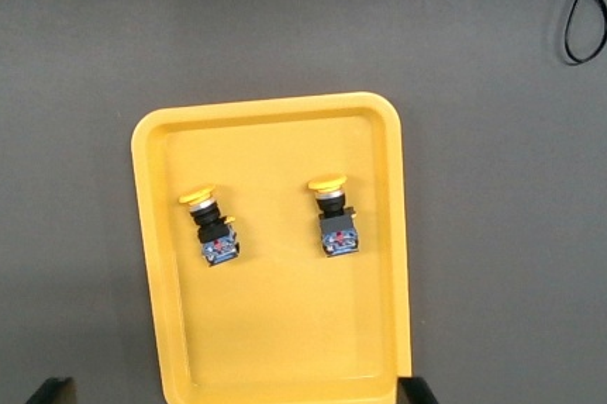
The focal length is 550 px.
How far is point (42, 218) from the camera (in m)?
0.595
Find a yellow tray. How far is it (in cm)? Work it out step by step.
Position in the image: (283, 330)
Edge pixels: (146, 267), (406, 248)
Size in pixels = √((406 − 146)² + (267 − 248)²) = 261 px
Real size ≈ 26.7 cm
Distance = focal length × real size ÷ size in pixels = 550 × 26.7 ÷ 261 = 56.3 cm
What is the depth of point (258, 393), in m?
0.604
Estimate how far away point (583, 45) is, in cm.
53.4
